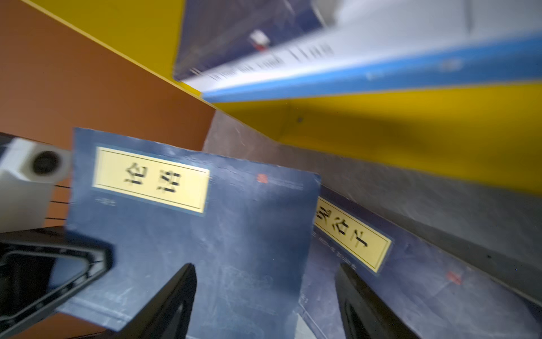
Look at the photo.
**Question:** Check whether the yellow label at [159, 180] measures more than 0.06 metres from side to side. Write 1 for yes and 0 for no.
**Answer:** 0

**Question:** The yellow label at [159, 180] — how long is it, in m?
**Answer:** Around 0.089 metres.

